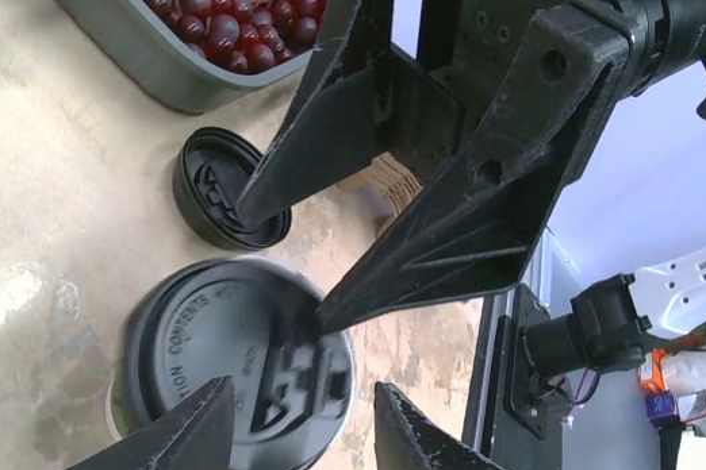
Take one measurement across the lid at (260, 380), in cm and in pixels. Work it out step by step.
True size ≈ 8.2 cm
Edge pixels: (169, 293), (327, 445)
Size in pixels = sqrt((327 - 169)^2 + (445 - 293)^2) = 219 px
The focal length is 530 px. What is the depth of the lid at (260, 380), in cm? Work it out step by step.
Depth = focal length * true size / size in pixels = 530 * 8.2 / 219 = 19.8 cm
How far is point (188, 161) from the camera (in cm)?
33.9
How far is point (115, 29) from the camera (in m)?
0.323
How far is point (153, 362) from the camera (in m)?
0.170
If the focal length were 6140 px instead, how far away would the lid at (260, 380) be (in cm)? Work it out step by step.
Depth = focal length * true size / size in pixels = 6140 * 8.2 / 219 = 229.9 cm
